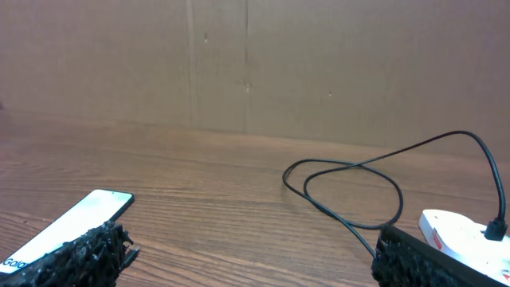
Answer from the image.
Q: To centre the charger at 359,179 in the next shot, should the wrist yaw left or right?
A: Right
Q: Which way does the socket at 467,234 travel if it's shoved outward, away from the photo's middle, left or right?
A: Right
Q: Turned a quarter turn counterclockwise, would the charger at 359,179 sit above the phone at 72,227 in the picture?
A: Yes
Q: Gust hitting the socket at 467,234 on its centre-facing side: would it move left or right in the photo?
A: Right
